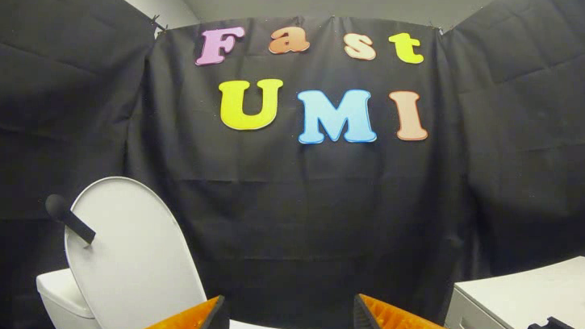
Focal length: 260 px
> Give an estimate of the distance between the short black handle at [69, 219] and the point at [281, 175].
0.97 metres
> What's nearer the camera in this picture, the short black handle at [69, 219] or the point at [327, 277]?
the short black handle at [69, 219]
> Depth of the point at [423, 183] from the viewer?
1.20 metres
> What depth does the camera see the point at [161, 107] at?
1.26 metres
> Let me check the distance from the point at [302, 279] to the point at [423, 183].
0.80 metres
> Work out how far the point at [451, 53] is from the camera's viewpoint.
1.24 metres
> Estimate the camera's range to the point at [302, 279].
1.14 metres
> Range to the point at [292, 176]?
1.22 metres
